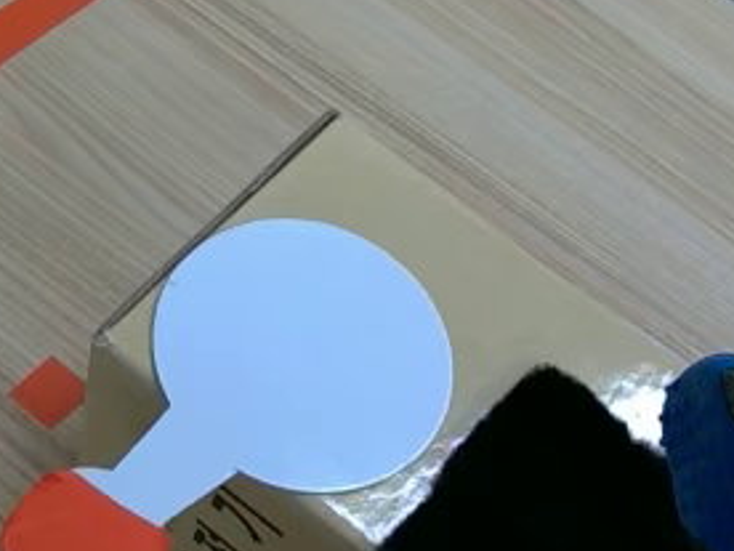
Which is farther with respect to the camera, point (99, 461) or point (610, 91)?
point (610, 91)

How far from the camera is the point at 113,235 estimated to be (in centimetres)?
36.7

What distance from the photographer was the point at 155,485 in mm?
213

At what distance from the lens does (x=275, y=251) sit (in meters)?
0.252

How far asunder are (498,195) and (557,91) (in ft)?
0.233

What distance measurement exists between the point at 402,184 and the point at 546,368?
2.41 inches

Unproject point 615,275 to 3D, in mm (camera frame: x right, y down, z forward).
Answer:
(99, 1, 420)

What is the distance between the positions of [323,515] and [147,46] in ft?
0.844

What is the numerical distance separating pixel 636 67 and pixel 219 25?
0.634 ft

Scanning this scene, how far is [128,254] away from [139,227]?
1.2 centimetres

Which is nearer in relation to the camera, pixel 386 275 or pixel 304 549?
pixel 304 549

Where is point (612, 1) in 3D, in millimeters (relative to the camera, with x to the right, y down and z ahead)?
(117, -130, 513)

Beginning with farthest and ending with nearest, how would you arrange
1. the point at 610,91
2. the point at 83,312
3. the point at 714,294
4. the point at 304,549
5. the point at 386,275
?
the point at 610,91
the point at 714,294
the point at 83,312
the point at 386,275
the point at 304,549

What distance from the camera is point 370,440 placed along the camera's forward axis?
0.230 metres

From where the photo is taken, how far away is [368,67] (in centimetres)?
44.5

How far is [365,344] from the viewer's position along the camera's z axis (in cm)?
24.4

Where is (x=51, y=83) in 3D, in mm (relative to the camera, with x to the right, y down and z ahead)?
(-119, -72, 396)

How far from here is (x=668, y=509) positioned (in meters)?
0.235

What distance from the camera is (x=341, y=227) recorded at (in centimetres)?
26.2

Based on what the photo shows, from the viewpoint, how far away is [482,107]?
1.474ft

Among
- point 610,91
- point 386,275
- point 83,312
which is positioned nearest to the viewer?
point 386,275

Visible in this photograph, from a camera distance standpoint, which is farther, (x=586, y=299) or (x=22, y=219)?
(x=22, y=219)

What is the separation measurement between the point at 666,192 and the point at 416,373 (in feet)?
0.809
